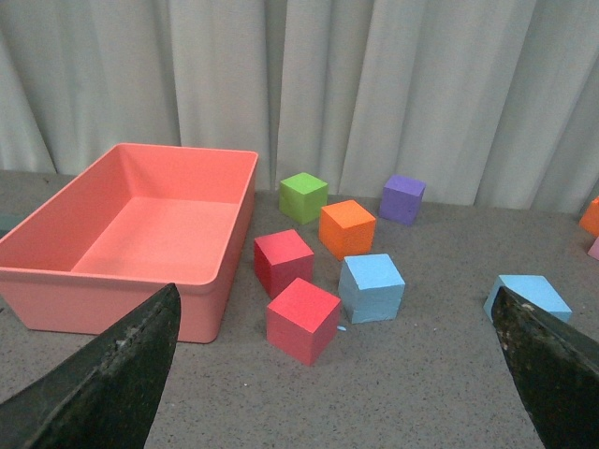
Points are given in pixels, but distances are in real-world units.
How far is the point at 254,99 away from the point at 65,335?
0.452 meters

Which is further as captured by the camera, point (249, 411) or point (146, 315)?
point (249, 411)

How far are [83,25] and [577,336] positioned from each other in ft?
2.535

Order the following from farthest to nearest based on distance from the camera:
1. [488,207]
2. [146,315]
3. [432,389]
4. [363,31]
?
[488,207] > [363,31] > [432,389] > [146,315]

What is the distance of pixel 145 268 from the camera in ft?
1.716

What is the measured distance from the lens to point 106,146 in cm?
73.4

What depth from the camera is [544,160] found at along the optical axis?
0.657m

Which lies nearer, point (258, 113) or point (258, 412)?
point (258, 412)

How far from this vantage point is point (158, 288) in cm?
36.3

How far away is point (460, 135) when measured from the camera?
649mm

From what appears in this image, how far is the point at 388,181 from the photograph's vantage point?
2.153ft

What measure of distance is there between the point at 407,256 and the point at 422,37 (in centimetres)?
34.7

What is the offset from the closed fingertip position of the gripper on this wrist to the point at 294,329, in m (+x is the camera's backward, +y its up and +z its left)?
(-0.286, -0.082, 0.014)

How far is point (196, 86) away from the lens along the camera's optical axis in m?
0.645

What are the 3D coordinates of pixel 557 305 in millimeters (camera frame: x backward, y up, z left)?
(-419, -85, -293)

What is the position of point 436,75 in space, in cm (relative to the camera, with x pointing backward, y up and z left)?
(-60.8, 25.4, -22.6)

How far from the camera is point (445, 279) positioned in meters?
0.541

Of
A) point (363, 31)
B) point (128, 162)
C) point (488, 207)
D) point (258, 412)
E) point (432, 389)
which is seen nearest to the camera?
point (258, 412)

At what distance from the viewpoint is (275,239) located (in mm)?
496

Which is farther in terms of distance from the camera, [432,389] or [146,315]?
[432,389]

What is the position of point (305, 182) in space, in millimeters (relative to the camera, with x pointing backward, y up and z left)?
(-643, 81, -12)

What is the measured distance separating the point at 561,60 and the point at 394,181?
1.016 feet

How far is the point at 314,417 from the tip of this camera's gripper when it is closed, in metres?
0.303

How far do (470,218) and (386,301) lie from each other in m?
0.337

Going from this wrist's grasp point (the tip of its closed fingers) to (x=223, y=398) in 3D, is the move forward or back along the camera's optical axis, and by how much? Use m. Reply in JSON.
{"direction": "forward", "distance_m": 0.268}

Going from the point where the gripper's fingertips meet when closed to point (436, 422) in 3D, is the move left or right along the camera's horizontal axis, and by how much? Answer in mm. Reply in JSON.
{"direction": "right", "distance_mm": 125}

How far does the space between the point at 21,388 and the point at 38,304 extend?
8.2cm
